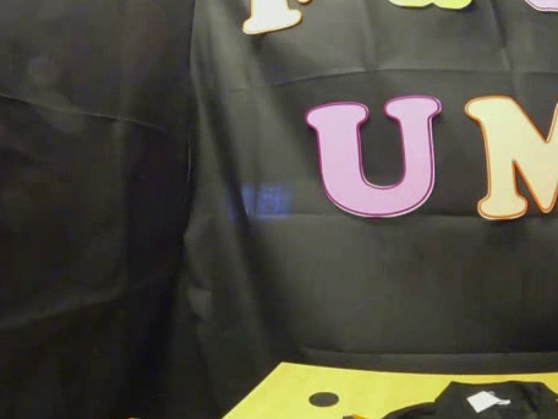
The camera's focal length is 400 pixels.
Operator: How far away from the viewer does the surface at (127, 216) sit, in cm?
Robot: 73.1 centimeters
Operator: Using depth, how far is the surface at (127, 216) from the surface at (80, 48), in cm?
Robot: 40.1 centimeters
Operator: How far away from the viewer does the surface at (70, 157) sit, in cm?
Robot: 59.0 centimeters
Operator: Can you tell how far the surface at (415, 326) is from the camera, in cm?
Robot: 76.0 centimeters
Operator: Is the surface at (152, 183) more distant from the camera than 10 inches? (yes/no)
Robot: yes
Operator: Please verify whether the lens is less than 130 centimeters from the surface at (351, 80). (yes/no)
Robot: yes
